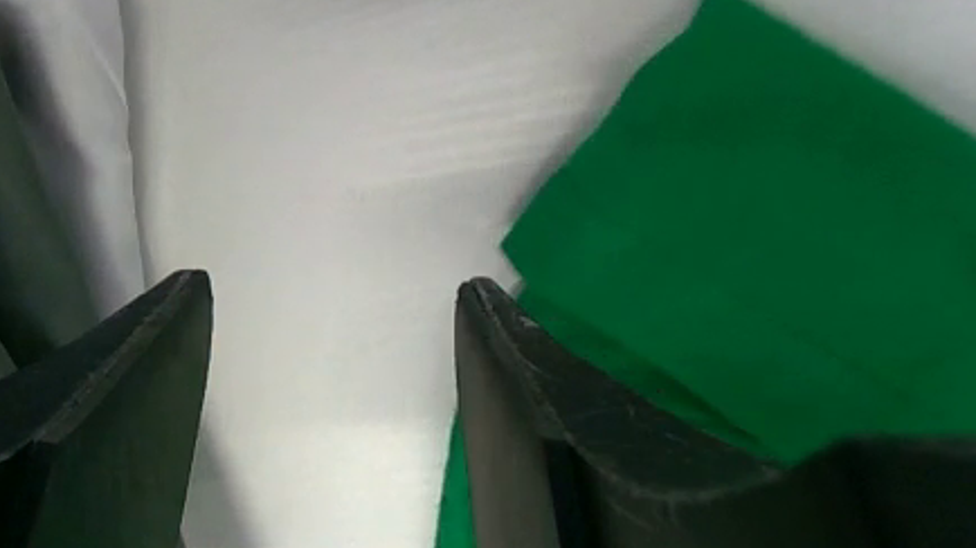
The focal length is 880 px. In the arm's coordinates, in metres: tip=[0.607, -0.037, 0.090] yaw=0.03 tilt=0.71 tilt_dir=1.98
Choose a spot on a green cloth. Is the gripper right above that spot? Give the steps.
Green cloth: at (776, 245)
Going straight down, the gripper lands at: (418, 205)
Gap right in the image ≈ 0.078 m
Gap up in the image ≈ 0.000 m
Image right, in the arm's axes = (cos(yaw), sin(yaw)) = (cos(0.03), sin(0.03)) = (1.000, 0.030)
Image up, in the arm's axes = (-sin(yaw), cos(yaw)) = (-0.030, 1.000)
Move = gap right × image right + gap up × image up = 0.078 × (1.000, 0.030) + 0.000 × (-0.030, 1.000) = (0.078, 0.002) m
New position = tip + move = (0.607, -0.037) + (0.078, 0.002) = (0.685, -0.035) m
Distance to move = √(0.078² + 0.002²) = 0.078 m
Lined up (within 0.02 m)? 0.078 ≥ 0.02, so no
